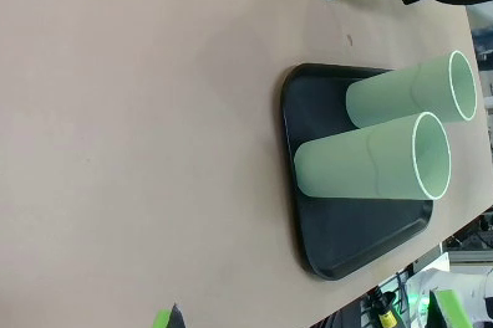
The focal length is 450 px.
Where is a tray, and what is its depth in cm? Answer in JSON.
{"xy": [344, 232], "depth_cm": 56.9}
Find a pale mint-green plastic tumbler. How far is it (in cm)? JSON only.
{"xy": [396, 158], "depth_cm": 40.9}
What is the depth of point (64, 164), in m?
0.313
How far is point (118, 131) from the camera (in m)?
0.353
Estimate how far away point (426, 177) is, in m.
0.469
